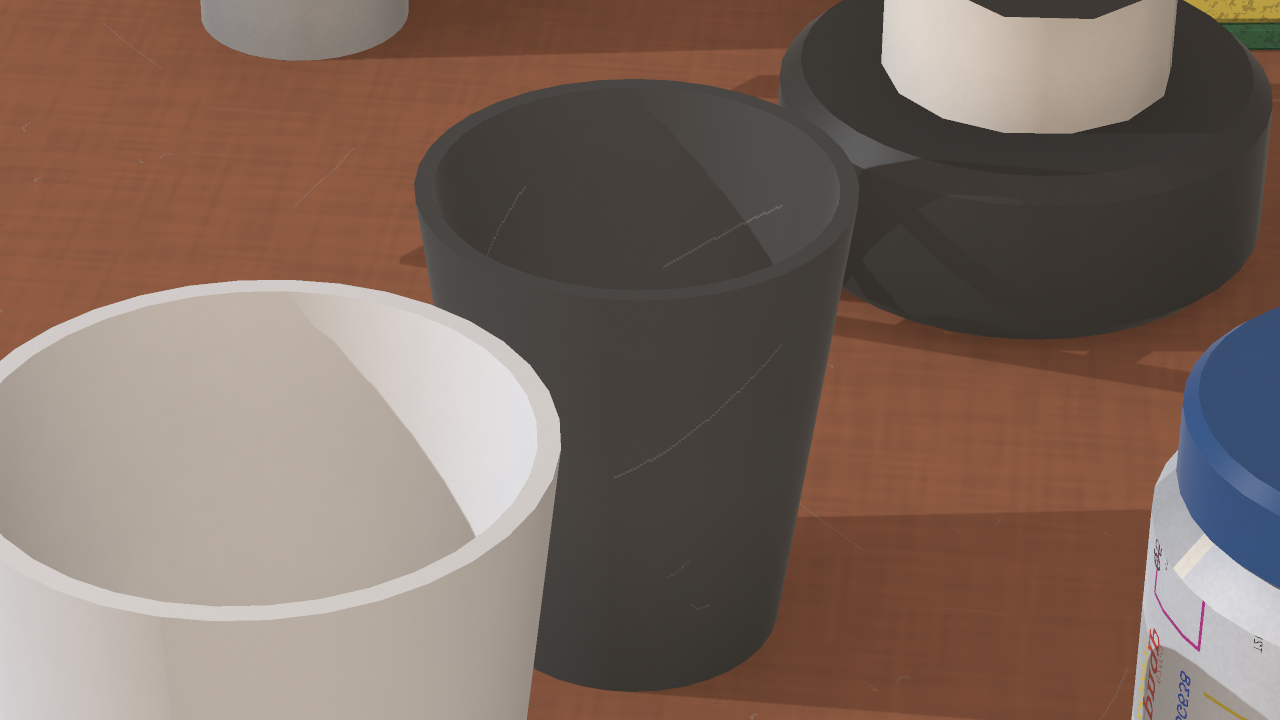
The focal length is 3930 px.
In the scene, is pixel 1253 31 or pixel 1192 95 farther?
pixel 1253 31

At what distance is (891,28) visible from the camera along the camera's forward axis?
0.74 meters

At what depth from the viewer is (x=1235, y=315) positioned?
0.74 meters

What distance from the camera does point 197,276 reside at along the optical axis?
748 mm

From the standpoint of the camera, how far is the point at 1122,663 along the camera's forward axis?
2.123 ft

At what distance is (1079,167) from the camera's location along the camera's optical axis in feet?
2.35

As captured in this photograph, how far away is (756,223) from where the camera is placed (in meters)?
0.65

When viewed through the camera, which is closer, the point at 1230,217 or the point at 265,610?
the point at 265,610

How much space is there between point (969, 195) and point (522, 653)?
9.18 inches

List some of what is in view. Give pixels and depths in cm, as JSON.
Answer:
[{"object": "cup", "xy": [653, 367], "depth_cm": 59.6}]

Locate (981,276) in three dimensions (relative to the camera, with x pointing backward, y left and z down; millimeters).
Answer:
(-722, -63, -15)

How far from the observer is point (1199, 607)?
53.6cm

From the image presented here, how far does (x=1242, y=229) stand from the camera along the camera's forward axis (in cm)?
74.1

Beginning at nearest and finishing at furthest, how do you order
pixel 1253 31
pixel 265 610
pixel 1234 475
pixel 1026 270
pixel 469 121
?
1. pixel 265 610
2. pixel 1234 475
3. pixel 469 121
4. pixel 1026 270
5. pixel 1253 31

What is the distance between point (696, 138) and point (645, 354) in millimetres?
63

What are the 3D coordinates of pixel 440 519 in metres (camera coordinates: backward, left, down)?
(-0.537, 0.027, 0.022)

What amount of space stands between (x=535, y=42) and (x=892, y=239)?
133 mm

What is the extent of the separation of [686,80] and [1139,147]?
4.97 inches
